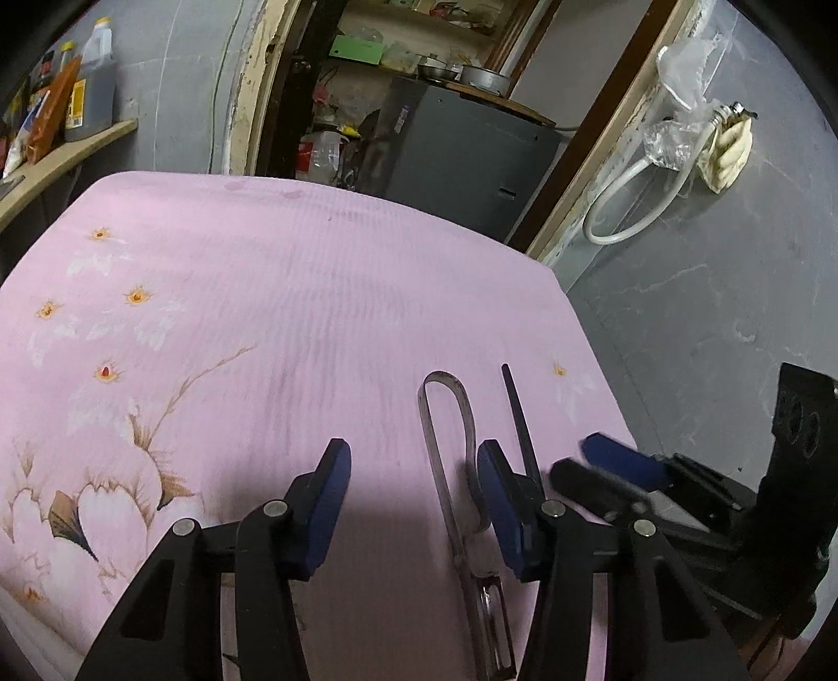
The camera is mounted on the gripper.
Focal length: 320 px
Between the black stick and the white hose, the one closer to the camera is the black stick.
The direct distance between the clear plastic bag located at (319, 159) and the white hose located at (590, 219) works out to 1147 mm.
